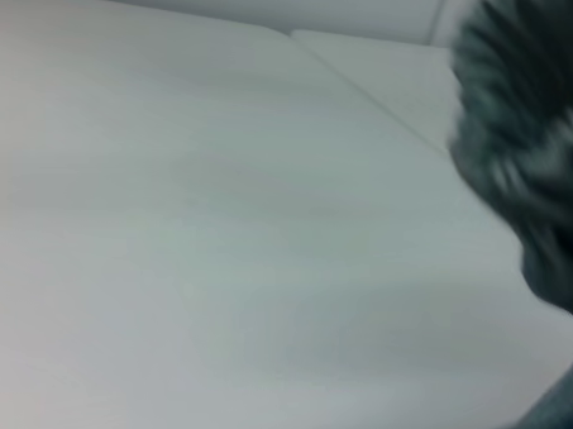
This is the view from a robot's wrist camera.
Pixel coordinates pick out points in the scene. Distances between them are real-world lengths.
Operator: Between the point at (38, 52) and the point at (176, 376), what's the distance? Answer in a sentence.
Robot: The Euclidean distance from the point at (38, 52) to the point at (176, 376) measures 33.4 cm.
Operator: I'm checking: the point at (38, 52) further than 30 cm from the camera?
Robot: yep
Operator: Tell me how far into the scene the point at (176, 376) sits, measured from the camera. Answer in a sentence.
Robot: Looking through the camera, the point at (176, 376) is about 26.4 cm away.
